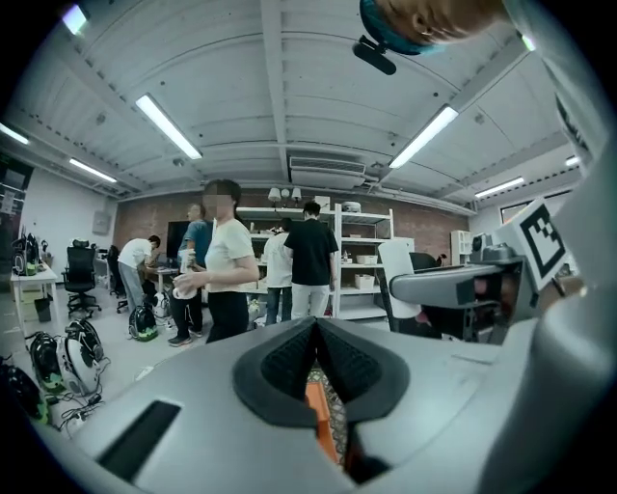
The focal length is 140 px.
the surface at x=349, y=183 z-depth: 261.6 centimetres.
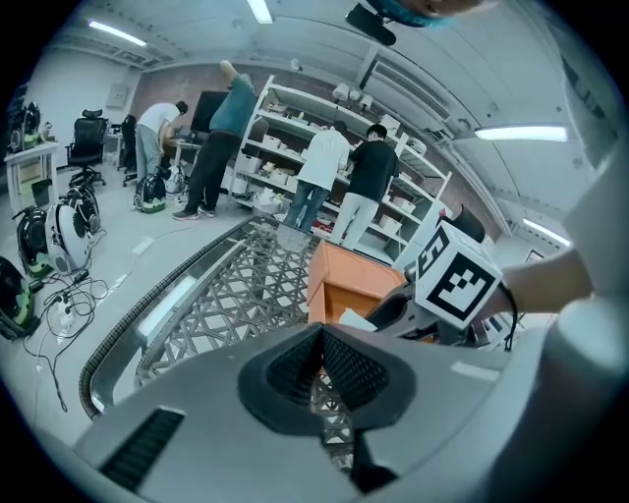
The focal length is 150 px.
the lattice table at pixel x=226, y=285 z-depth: 24.2 centimetres.
